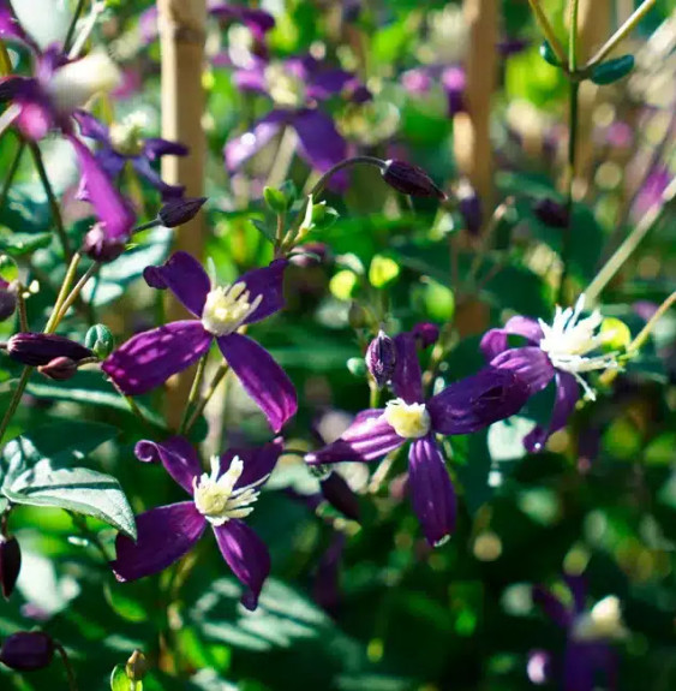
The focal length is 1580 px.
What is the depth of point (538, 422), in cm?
31.2
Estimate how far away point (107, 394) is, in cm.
31.2
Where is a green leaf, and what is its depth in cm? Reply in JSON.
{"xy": [75, 494], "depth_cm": 27.0}
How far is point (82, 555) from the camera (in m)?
0.35
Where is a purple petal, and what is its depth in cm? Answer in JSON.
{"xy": [156, 356], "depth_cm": 28.7}
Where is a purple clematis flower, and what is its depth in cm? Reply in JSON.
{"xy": [423, 429], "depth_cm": 30.3}
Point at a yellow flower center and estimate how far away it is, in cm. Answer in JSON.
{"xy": [227, 309], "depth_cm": 29.7}
